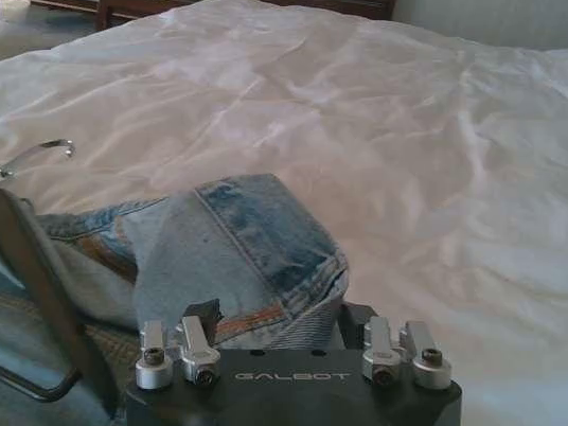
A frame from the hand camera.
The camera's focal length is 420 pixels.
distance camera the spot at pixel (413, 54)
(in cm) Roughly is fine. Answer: Around 107 centimetres.
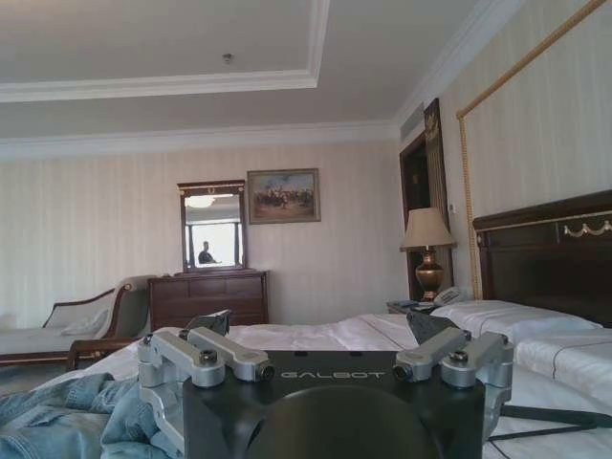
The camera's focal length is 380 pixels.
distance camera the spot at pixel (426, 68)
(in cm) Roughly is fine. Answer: Around 305 centimetres.
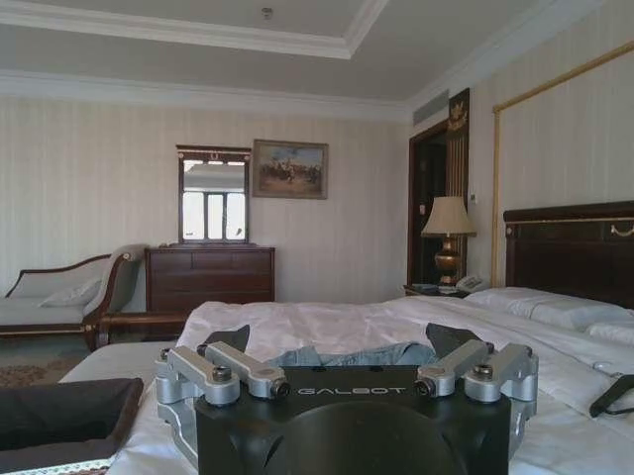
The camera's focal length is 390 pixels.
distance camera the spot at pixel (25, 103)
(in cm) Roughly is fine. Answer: Around 354 centimetres.
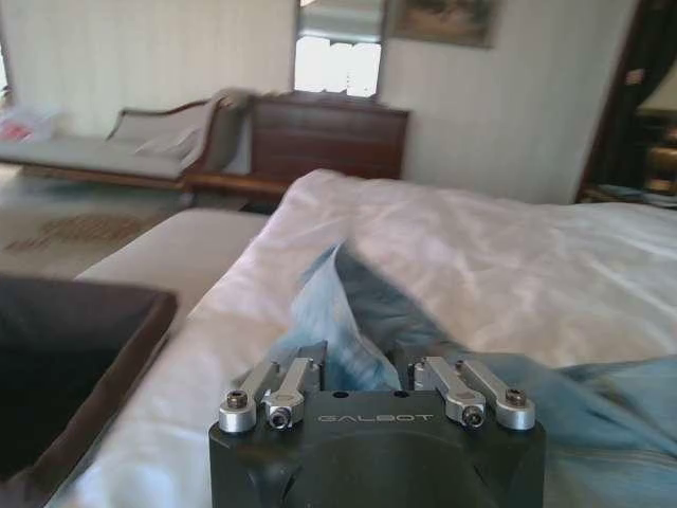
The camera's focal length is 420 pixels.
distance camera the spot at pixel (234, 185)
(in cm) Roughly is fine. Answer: Around 170 centimetres.
